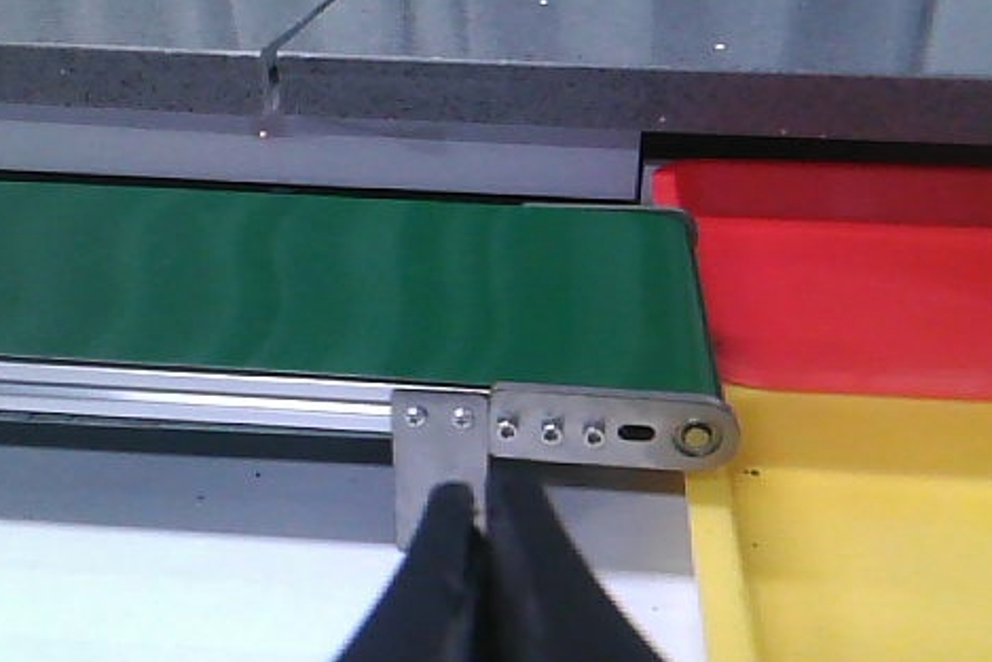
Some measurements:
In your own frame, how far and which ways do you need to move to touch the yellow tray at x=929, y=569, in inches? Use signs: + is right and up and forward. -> (6.0, -5.9, 8.1)
